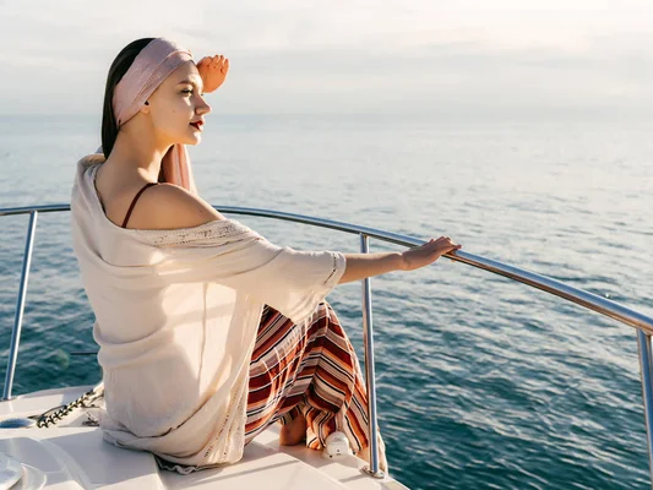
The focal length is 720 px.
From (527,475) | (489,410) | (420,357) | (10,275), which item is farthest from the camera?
(10,275)

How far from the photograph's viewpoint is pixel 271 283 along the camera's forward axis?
1682mm

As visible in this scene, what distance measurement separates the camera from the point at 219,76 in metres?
2.08

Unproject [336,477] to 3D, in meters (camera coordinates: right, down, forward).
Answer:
(0.03, 0.64, 2.00)

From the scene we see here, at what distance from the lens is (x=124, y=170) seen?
1732mm

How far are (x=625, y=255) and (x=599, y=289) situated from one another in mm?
3028

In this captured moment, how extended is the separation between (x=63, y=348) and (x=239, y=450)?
6762 mm

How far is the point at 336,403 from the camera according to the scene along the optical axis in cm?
213

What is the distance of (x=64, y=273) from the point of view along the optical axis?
11268mm

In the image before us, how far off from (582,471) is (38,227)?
41.9ft

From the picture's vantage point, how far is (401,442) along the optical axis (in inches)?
225

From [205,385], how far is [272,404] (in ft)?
0.86

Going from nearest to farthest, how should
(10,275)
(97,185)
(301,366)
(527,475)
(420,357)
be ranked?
1. (97,185)
2. (301,366)
3. (527,475)
4. (420,357)
5. (10,275)

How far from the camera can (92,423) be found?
2.14 m

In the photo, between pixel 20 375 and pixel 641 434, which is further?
pixel 20 375

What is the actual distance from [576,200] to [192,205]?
63.8 feet

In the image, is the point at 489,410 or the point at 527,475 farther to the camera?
the point at 489,410

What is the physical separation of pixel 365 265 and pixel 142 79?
0.70 metres

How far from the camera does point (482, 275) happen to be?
1120 centimetres

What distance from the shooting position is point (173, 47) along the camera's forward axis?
1745 millimetres

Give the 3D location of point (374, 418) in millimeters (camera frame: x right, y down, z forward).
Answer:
(139, 505, 2107)

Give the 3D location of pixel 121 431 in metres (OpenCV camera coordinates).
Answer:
(-0.52, 0.48, 1.84)

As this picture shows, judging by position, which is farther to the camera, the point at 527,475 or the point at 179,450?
the point at 527,475
